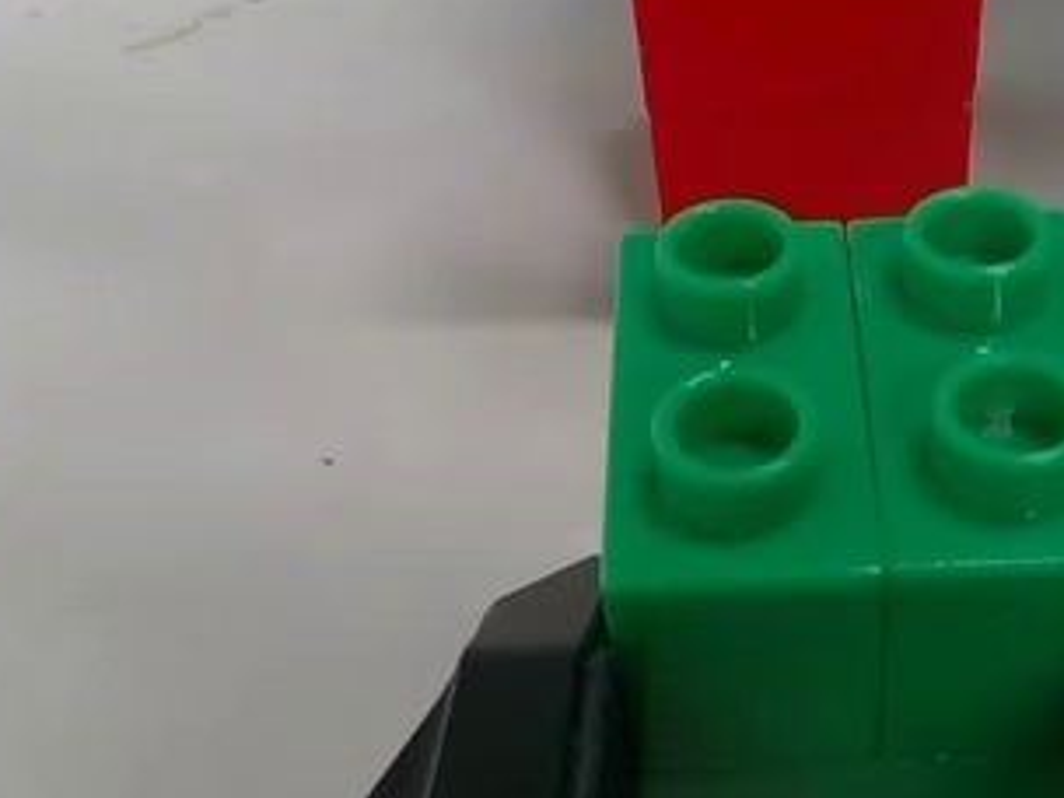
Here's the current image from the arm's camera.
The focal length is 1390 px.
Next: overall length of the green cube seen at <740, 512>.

Roughly 39 mm.

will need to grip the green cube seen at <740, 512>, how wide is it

Roughly 16 mm.

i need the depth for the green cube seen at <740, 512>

Roughly 78 mm.

